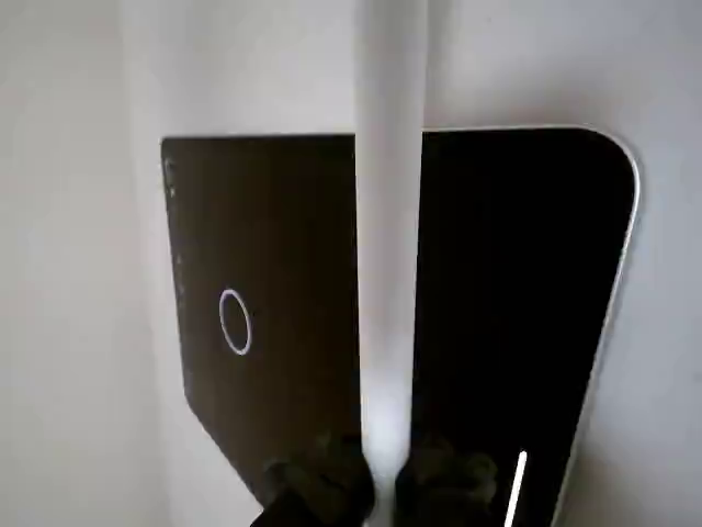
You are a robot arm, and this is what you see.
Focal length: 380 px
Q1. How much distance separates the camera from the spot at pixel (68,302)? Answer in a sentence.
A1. The camera sees the spot at pixel (68,302) at a depth of 34.0 centimetres.

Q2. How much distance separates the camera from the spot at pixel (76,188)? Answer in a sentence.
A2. The camera sees the spot at pixel (76,188) at a depth of 32.4 centimetres.

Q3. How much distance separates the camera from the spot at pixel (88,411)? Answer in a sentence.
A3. The camera sees the spot at pixel (88,411) at a depth of 36.9 centimetres.

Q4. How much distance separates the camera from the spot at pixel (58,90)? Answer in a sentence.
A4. The camera sees the spot at pixel (58,90) at a depth of 30.2 centimetres.

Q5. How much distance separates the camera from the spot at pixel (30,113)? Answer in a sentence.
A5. The camera sees the spot at pixel (30,113) at a depth of 29.4 centimetres.

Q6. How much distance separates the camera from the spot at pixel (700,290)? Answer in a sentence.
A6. The camera sees the spot at pixel (700,290) at a depth of 7.1 centimetres.

